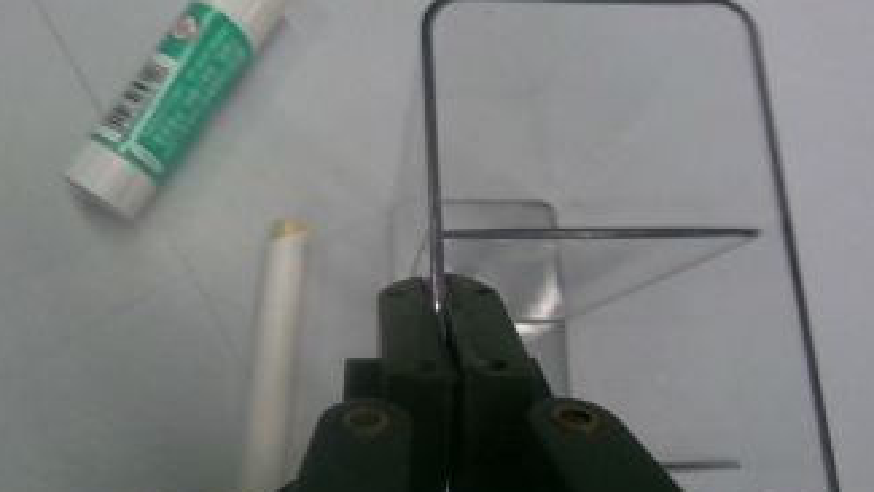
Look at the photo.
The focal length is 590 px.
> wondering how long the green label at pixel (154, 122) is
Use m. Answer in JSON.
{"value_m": 0.06}
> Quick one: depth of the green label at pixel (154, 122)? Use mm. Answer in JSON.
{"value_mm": 179}
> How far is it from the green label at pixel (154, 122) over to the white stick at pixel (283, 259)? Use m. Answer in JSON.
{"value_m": 0.06}
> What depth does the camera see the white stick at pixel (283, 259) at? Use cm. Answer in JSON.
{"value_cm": 19}
